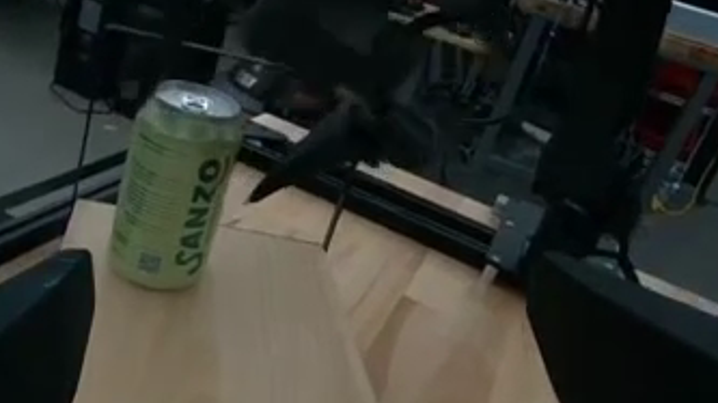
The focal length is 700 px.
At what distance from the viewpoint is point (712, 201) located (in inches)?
168.05

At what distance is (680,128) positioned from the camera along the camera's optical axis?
9.234 ft

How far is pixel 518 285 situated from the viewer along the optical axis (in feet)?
2.396

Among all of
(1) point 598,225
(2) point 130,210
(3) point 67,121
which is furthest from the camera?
(3) point 67,121

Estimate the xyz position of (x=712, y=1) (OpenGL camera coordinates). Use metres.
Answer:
(1.718, 0.994, -3.661)

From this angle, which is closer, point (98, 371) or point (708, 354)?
point (708, 354)

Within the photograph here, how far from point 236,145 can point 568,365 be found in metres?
0.341

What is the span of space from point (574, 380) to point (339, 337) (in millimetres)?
375

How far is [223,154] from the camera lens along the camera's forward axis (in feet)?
1.361

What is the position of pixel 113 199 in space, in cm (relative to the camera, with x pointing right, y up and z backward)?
(-21.2, 0.2, -57.9)

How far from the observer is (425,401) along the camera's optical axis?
1.697ft

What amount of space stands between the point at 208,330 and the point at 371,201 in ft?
1.214

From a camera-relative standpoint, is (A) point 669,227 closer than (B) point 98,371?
No

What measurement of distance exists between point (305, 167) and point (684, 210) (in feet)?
13.302

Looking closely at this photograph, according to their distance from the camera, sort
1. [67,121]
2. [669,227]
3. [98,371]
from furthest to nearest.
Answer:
[669,227] → [67,121] → [98,371]

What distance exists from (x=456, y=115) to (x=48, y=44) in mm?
2207

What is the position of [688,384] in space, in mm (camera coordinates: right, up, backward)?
(34, -19, -81)

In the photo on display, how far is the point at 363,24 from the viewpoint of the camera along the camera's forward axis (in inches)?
11.68

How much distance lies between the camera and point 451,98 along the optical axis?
11.747 feet

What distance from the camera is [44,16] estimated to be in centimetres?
399.6

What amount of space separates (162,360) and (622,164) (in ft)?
1.453

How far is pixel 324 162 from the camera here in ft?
1.236

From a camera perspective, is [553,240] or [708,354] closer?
[708,354]
